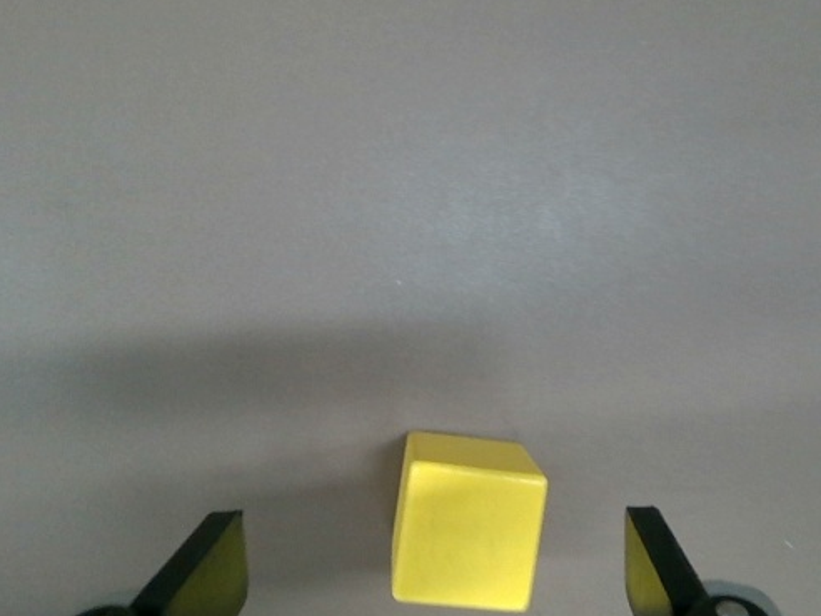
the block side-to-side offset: 1 centimeter right
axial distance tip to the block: 5 centimeters
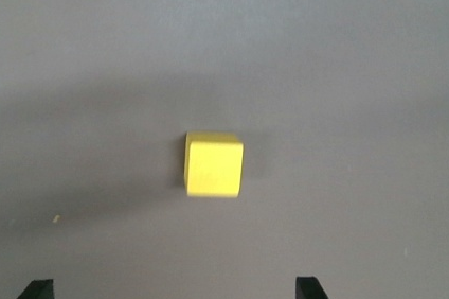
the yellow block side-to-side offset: 2 centimeters right
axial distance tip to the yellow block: 21 centimeters
